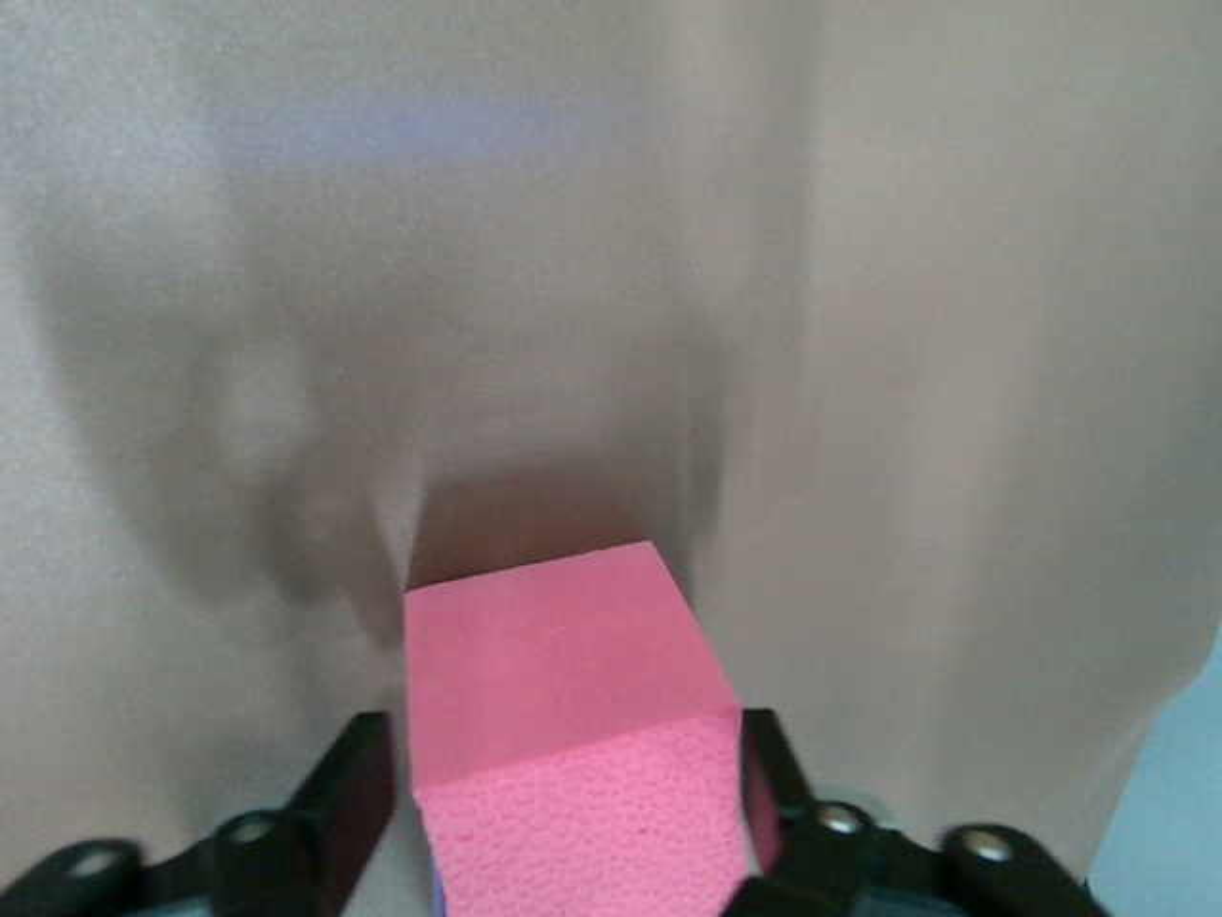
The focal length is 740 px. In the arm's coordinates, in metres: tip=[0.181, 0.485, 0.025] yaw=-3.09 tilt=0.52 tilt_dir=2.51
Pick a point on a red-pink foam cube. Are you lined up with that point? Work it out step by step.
Red-pink foam cube: at (575, 715)
Where the gripper would land: (566, 730)
Error right in the picture ≈ -0.006 m
Error up in the picture ≈ 0.026 m
Picture right, in the arm's axes = (cos(yaw), sin(yaw)) = (cos(-3.09), sin(-3.09)) = (-0.999, -0.052)
Picture up, in the arm's axes = (-sin(yaw), cos(yaw)) = (0.052, -0.999)
Move = error right * picture right + error up * picture up = -0.006 * (-0.999, -0.052) + 0.026 * (0.052, -0.999) = (0.007, -0.026) m
Goal = tip + move = (0.181, 0.485) + (0.007, -0.026) = (0.188, 0.459) m
Distance to move = sqrt(0.007^2 + (-0.026)^2) = 0.027 m
Lined up (within 0.02 m)? 0.027 >= 0.02, so no
